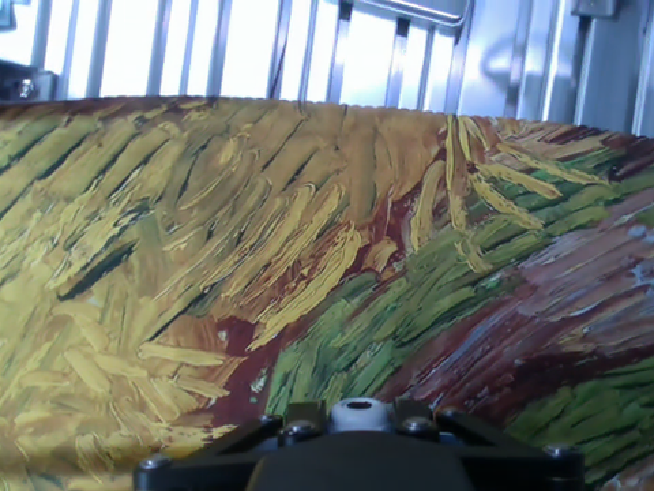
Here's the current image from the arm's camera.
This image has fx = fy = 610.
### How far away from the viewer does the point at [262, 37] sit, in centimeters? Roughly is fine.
About 41 cm.

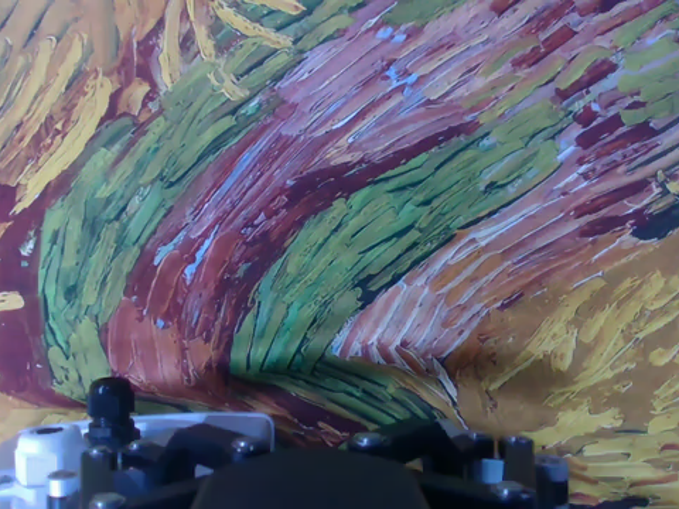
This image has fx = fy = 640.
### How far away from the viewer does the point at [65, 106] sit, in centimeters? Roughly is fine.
About 42 cm.

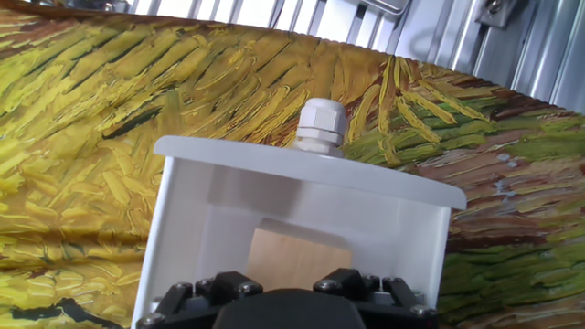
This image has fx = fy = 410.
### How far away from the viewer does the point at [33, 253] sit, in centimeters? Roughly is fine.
About 40 cm.

